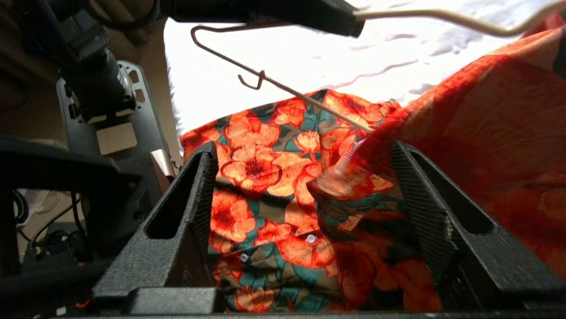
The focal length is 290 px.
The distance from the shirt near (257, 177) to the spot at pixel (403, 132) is 35.8cm.
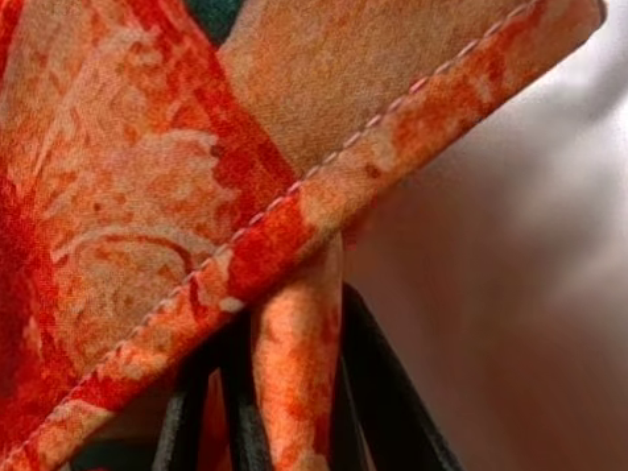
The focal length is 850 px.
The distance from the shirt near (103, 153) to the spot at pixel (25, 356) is 3.0cm.
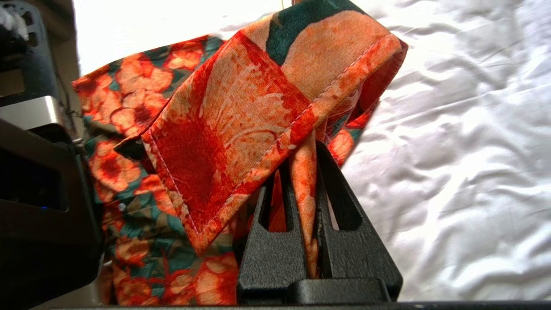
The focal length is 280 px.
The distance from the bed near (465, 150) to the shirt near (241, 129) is 38.9cm.
